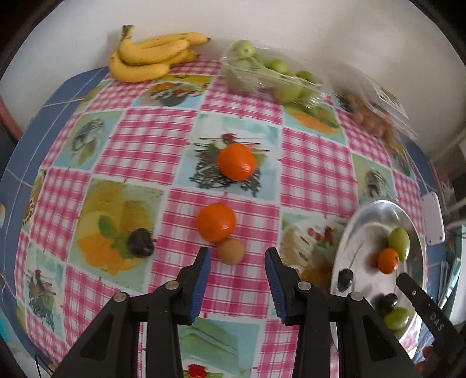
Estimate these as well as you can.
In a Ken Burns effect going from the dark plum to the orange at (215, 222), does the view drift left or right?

Right.

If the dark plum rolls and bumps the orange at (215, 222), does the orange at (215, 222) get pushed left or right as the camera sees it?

Right.

